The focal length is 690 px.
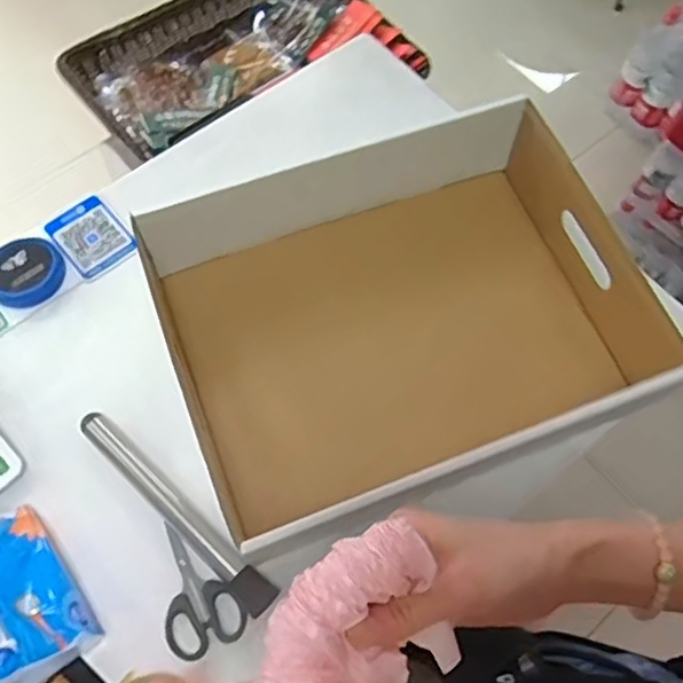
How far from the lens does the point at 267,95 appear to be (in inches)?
33.94

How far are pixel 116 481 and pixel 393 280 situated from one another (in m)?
0.345

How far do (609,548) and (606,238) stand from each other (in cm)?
37.3

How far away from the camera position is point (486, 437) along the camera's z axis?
0.723m

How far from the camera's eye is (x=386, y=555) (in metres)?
0.309

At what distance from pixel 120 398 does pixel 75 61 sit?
20.90 inches

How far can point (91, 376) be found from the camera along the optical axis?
0.667 meters

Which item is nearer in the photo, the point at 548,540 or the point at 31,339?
the point at 548,540

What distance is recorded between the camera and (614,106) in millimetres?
1721

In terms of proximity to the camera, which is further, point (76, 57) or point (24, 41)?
point (24, 41)

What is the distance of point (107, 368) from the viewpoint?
67.0 centimetres

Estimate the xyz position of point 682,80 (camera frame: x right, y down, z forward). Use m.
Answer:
(0.767, -0.586, 1.545)

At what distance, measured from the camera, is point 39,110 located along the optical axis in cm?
201.9

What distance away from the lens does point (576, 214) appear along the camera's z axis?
0.673m

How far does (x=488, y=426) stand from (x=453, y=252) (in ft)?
0.619

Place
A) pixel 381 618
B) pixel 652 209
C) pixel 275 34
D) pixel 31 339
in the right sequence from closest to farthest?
pixel 381 618, pixel 31 339, pixel 275 34, pixel 652 209

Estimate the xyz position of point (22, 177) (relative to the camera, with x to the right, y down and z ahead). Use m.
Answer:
(-0.967, -0.498, 2.081)

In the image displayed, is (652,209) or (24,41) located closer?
(652,209)

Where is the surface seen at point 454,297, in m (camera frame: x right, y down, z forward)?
(0.119, -0.047, 0.725)

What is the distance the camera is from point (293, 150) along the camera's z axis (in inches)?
34.84

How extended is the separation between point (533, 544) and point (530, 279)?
1.400 feet

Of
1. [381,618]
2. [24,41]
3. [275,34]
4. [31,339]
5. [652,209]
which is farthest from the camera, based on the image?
[24,41]

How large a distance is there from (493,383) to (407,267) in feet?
0.499
